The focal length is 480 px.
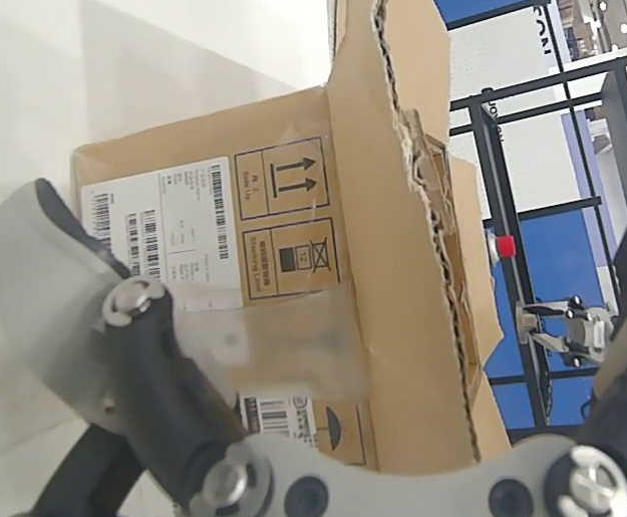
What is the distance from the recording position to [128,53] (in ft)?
1.075

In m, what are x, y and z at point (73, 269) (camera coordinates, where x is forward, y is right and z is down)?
(0.098, -0.043, 0.001)

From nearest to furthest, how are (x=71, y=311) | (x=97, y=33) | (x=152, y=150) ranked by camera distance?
(x=71, y=311) < (x=152, y=150) < (x=97, y=33)

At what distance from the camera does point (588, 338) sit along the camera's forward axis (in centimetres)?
61.8

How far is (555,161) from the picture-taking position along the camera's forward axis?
3001 mm

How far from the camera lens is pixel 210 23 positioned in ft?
1.342

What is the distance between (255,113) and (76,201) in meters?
0.142

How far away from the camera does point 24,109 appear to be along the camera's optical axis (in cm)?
26.5

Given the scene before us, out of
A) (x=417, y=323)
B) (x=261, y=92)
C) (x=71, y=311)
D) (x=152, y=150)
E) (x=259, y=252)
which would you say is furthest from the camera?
(x=261, y=92)

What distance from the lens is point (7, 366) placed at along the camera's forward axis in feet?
0.841

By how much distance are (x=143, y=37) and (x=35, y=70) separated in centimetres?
9.2

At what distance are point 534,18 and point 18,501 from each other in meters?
3.525

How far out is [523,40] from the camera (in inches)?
115.22

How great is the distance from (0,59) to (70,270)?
218 mm

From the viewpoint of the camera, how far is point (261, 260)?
0.625ft

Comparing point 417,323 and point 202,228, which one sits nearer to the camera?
point 417,323

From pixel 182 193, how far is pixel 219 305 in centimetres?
5.7

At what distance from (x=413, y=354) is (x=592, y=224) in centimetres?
335.6

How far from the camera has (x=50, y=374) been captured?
9.7cm

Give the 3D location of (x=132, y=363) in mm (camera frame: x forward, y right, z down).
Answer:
(87, -28, 16)

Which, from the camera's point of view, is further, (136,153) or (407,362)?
(136,153)

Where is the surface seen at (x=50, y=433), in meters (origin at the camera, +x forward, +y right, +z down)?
(0.275, -0.126, 0.083)

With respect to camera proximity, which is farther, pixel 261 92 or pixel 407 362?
pixel 261 92
